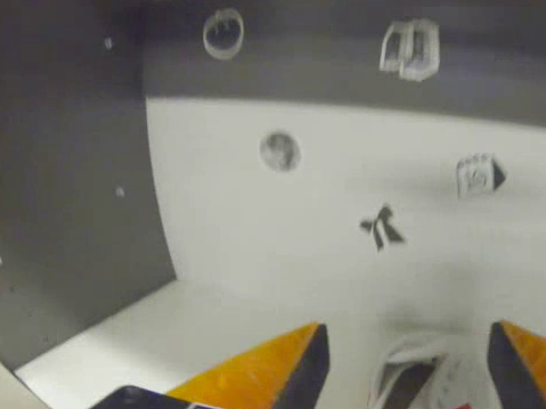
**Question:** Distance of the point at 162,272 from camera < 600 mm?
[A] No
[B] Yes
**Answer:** [B] Yes

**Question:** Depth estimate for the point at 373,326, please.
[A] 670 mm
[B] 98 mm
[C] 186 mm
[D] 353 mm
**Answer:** [D] 353 mm

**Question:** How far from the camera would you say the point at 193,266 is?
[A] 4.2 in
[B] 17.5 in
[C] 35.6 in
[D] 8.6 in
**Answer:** [B] 17.5 in

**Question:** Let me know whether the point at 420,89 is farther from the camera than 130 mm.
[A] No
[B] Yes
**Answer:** [B] Yes

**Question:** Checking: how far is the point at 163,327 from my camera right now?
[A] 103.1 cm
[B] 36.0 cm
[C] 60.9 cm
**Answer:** [B] 36.0 cm

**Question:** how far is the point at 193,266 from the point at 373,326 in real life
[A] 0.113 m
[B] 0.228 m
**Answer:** [B] 0.228 m

